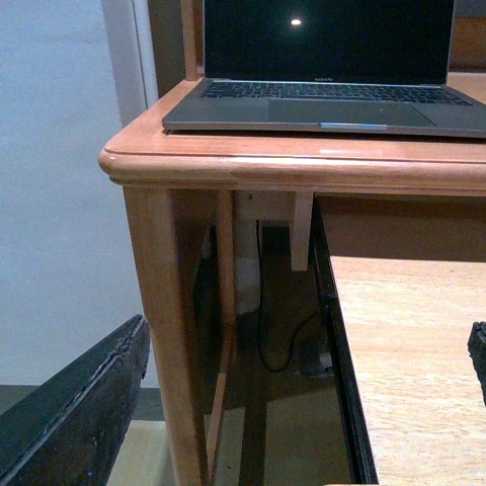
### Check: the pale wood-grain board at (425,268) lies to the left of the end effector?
No.

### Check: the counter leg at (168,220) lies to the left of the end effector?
Yes.

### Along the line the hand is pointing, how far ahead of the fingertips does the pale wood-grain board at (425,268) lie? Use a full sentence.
The forward offset of the pale wood-grain board at (425,268) from the gripper's fingertips along the approach axis is 188 millimeters.

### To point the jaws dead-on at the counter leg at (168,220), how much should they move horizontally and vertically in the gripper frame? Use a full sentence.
Move the gripper 94 millimeters to the left and 75 millimeters down.

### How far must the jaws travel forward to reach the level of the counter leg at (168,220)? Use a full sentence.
Along the tool axis, the counter leg at (168,220) sits beyond the tool tip by 220 millimeters.

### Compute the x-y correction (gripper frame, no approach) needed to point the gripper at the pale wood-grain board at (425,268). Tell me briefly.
It's 111 millimeters to the right and 102 millimeters down.

